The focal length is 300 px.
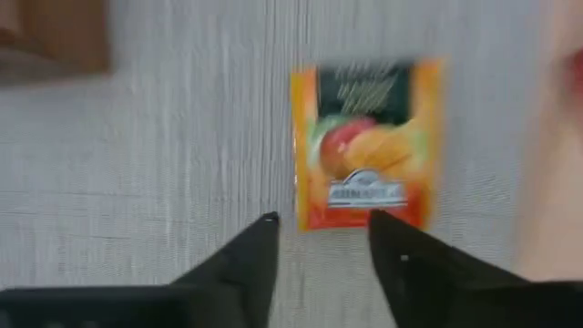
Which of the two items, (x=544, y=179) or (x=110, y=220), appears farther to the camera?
(x=110, y=220)

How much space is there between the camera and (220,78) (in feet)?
0.468

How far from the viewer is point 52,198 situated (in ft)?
0.532

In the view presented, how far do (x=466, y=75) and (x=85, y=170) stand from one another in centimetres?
19.4

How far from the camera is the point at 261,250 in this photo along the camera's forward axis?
0.245 feet

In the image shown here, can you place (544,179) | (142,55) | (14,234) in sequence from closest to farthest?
(544,179), (142,55), (14,234)

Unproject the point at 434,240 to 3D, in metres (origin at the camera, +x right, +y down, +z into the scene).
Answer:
(0.038, 0.019, 0.078)

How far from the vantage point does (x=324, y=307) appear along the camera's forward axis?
0.144 meters

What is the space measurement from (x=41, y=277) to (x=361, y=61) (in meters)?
0.210

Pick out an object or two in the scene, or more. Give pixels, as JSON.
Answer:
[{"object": "orange-yellow tea packet", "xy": [365, 145]}]

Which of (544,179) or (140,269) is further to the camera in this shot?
(140,269)

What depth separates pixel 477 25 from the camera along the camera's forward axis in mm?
124

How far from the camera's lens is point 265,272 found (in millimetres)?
80

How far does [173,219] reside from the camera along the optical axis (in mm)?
152

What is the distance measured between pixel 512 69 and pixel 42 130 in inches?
9.21

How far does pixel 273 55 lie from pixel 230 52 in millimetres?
21

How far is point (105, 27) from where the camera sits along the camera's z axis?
0.149m

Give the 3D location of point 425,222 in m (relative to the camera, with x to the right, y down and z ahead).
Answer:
(0.058, 0.025, 0.130)
